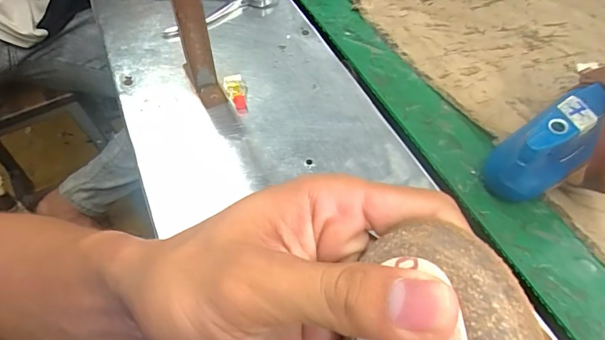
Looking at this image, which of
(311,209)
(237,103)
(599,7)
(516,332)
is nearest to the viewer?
(516,332)

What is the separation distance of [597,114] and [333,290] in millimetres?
368

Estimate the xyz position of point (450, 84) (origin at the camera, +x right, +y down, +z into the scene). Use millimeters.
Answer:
(198, -114, 543)

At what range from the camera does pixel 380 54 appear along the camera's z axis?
57.3cm

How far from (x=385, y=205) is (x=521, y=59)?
0.54 m

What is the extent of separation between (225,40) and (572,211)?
1.623 ft

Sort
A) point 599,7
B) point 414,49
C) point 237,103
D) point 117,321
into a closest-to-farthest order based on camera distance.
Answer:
point 117,321, point 237,103, point 414,49, point 599,7

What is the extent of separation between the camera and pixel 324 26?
0.62m

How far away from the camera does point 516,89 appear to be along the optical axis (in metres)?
0.54

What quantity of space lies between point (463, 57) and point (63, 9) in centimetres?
75.7

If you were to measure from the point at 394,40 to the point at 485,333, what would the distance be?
1.772 feet

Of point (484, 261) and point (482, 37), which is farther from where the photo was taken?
point (482, 37)

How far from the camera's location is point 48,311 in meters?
0.22

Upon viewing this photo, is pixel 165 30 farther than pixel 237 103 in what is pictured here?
Yes

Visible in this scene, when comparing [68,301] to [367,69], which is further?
[367,69]

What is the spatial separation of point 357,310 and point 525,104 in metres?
0.49

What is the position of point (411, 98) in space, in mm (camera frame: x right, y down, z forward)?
(139, -90, 518)

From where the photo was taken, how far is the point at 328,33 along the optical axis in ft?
2.00

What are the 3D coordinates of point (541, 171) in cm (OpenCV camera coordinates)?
(22.9, 0.1, 39.0)

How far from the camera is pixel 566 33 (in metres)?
0.62

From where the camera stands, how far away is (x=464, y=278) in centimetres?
12.1

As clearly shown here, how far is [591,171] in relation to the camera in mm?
373

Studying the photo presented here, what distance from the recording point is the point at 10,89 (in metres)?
0.84
